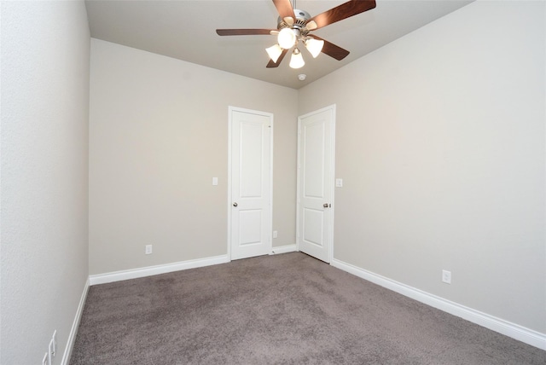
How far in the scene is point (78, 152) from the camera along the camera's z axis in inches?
84.2

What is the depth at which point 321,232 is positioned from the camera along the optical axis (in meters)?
3.80

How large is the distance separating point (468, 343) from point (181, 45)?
4.11m

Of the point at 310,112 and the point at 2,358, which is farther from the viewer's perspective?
the point at 310,112

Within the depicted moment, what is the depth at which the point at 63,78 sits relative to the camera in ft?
5.04

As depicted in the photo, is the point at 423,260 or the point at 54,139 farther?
the point at 423,260

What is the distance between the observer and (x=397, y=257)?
2.78 meters

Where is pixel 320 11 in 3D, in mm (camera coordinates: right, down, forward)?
(459, -1660, 2354)

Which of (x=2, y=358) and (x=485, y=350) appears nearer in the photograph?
(x=2, y=358)

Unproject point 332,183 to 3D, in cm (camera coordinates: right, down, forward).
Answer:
(88, 2, 362)

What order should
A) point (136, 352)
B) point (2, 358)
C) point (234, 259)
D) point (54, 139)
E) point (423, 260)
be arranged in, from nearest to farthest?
point (2, 358) < point (54, 139) < point (136, 352) < point (423, 260) < point (234, 259)

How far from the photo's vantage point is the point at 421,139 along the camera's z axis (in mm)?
2568

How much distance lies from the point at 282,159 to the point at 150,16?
8.54 ft

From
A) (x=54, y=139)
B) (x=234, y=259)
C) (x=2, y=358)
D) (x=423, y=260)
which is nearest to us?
(x=2, y=358)

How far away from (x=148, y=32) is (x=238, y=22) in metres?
1.06

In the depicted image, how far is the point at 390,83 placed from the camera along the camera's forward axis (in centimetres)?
288

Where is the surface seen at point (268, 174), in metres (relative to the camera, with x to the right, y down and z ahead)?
(-0.08, -0.14, 4.10)

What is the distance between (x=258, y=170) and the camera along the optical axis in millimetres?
4000

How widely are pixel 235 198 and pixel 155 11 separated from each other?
246 centimetres

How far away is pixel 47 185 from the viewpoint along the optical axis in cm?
121

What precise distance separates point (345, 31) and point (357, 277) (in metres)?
2.96

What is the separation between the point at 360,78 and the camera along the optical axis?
10.6 ft

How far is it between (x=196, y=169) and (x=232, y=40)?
172cm
